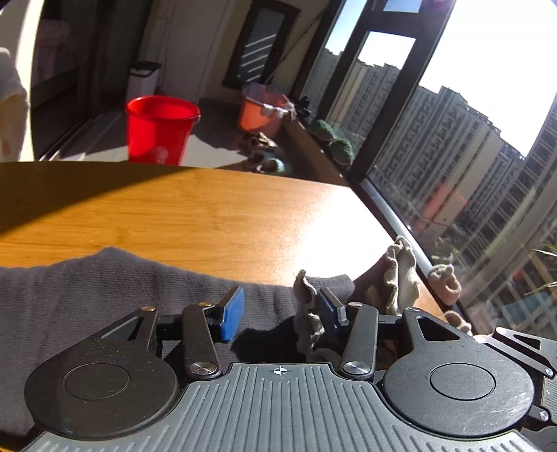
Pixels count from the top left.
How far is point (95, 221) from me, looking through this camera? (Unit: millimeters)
About 195 millimetres from the camera.

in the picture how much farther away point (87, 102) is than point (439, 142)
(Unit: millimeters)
I'd say 168 millimetres.

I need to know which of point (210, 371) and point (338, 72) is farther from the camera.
It would be point (338, 72).

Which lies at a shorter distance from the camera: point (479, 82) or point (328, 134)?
Point (479, 82) is closest.

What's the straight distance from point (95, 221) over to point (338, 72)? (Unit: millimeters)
It's about 1902 millimetres.

